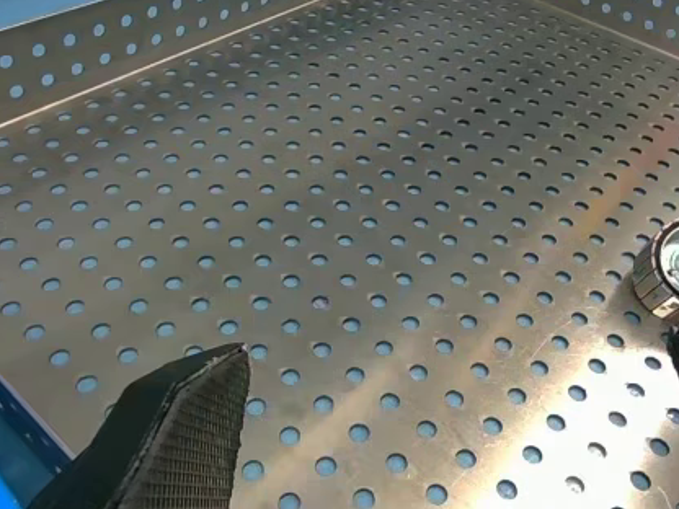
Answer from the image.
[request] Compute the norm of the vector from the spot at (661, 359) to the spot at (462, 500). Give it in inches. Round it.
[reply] 4 inches.
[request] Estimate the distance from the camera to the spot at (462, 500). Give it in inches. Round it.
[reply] 8 inches.
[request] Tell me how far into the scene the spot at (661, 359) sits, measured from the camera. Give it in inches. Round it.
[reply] 9 inches.
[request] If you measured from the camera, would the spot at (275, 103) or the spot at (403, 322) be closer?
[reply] The spot at (403, 322).
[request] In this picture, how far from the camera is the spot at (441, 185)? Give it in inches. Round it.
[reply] 12 inches.
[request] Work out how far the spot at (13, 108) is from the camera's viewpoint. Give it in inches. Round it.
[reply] 12 inches.
